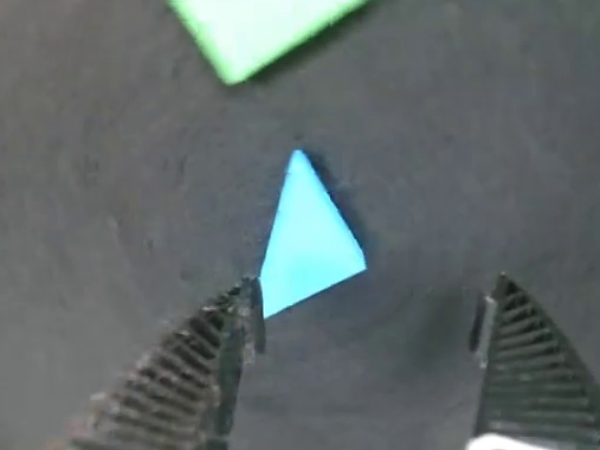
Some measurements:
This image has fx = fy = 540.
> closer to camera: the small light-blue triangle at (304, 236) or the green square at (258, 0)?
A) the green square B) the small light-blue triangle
A
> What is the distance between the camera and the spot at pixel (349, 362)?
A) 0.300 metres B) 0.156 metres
B
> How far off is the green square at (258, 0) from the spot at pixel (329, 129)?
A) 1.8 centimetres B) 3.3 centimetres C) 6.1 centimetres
B
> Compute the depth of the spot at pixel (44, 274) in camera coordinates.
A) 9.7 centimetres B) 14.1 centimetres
B
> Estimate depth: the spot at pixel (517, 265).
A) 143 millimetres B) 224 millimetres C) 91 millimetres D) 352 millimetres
A
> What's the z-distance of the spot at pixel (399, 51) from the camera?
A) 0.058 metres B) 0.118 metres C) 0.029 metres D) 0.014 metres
B
